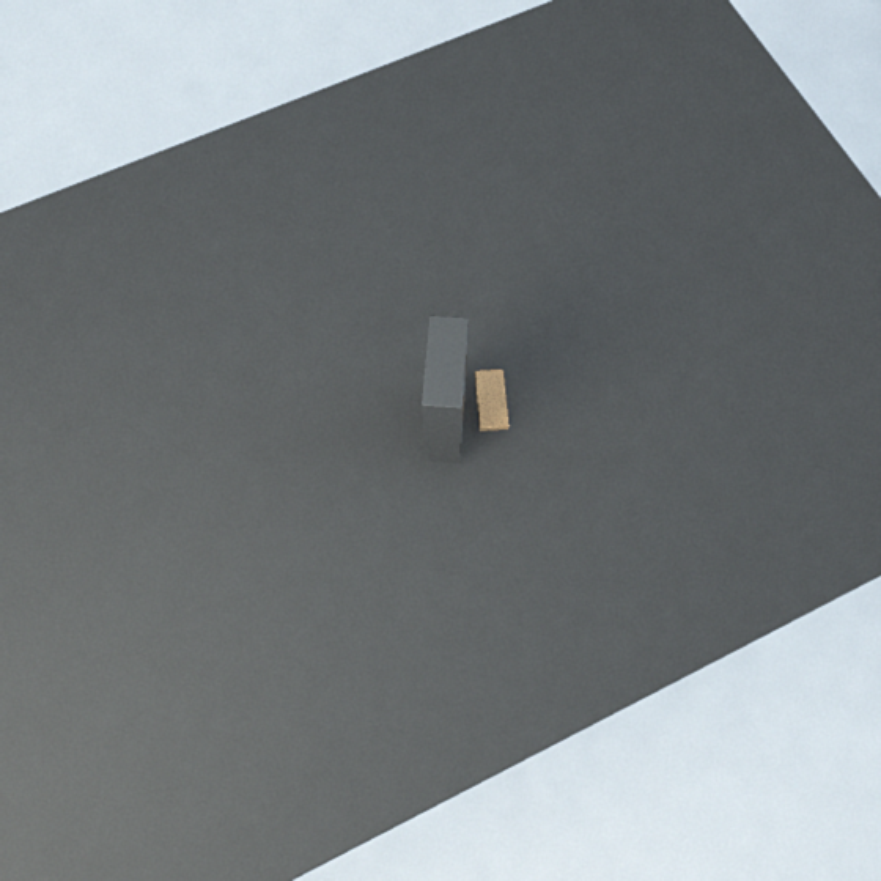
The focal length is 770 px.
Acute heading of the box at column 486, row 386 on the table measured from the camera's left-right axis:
86 degrees
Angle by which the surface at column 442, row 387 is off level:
0 degrees
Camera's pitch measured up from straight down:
18 degrees
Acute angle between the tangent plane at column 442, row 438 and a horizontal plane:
90 degrees
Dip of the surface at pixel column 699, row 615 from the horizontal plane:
0 degrees
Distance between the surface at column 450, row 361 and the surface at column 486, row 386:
6.0 inches
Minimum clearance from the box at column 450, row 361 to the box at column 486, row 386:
0.4 inches
